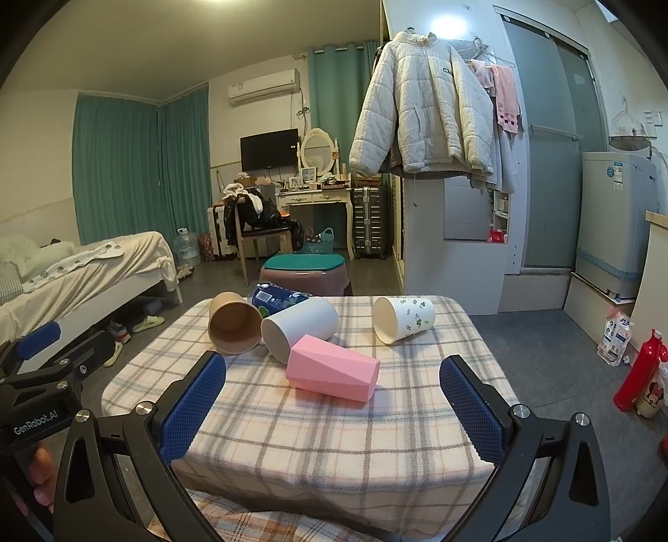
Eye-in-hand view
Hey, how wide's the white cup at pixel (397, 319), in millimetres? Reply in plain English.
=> To fit around the white cup at pixel (397, 319), the fingers should spread 60 mm.
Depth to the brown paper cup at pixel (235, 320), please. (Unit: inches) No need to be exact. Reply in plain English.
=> The z-distance from the camera to the brown paper cup at pixel (235, 320) is 17 in.
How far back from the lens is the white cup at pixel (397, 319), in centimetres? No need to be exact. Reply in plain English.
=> From the viewpoint of this photo, the white cup at pixel (397, 319) is 35 cm away.
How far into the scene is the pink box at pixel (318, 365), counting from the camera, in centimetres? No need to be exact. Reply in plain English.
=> From the viewpoint of this photo, the pink box at pixel (318, 365) is 27 cm away.
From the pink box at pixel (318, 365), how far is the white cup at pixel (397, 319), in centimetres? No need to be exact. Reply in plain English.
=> The distance from the pink box at pixel (318, 365) to the white cup at pixel (397, 319) is 14 cm.
